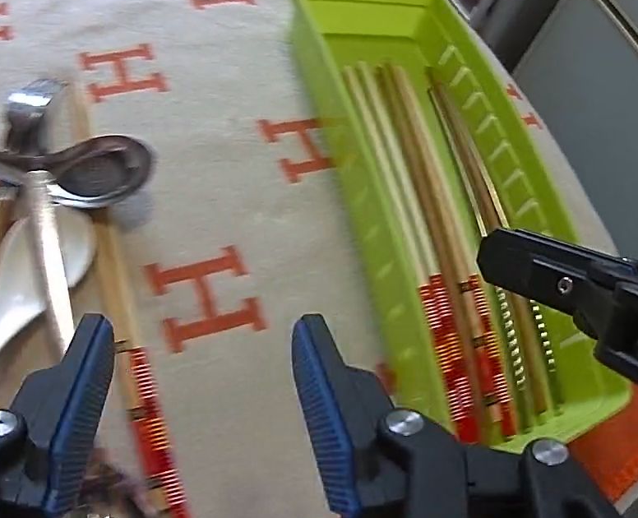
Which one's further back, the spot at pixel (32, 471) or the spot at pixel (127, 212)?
The spot at pixel (127, 212) is farther.
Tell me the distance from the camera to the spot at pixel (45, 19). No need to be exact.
The spot at pixel (45, 19) sits about 11 inches away.
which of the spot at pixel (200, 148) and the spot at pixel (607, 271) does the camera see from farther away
The spot at pixel (200, 148).
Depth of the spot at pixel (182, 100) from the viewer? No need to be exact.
That's 11 inches.
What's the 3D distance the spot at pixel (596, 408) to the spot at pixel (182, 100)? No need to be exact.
~11 inches
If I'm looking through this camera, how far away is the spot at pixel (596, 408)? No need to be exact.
9 inches, roughly.
